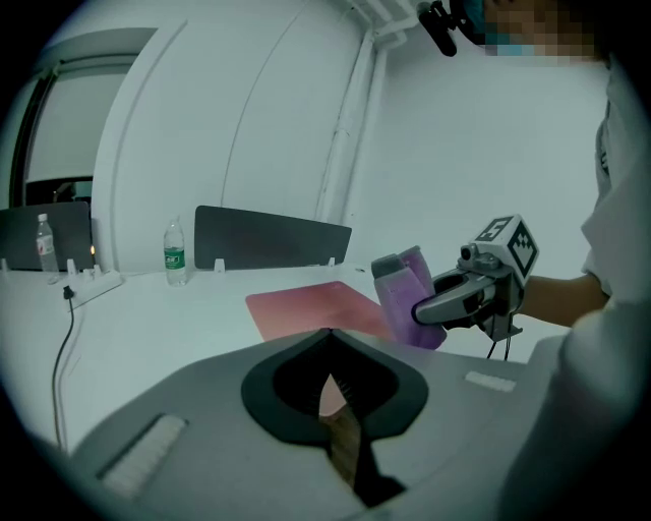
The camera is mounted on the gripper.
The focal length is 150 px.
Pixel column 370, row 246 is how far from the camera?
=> ~103.1cm
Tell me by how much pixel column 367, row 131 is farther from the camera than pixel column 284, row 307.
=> ~41.4cm
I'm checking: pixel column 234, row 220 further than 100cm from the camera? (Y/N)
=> N
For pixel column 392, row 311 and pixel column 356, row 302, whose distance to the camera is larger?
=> pixel column 356, row 302
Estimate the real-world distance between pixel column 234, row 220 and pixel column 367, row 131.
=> ~101.5cm
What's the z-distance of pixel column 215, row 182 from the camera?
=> ~51.7cm
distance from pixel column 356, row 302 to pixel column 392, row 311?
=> ~42.9cm
